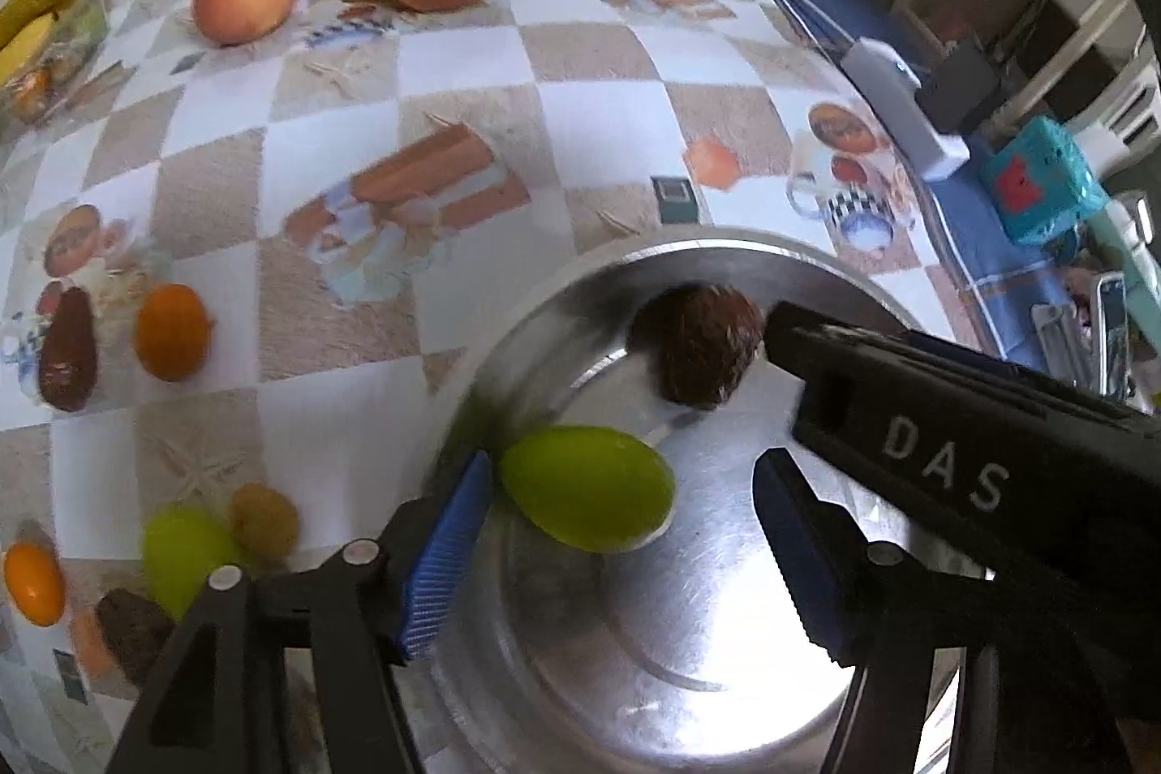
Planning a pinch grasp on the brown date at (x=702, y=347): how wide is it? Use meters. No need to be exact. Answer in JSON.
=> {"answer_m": 0.05}
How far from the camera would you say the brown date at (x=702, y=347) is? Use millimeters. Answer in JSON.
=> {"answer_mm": 177}
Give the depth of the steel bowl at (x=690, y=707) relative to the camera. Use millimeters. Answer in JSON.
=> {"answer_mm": 141}
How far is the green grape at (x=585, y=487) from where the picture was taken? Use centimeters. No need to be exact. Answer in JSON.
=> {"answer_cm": 14}
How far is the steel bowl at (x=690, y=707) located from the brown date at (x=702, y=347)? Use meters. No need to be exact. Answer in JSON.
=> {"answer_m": 0.14}
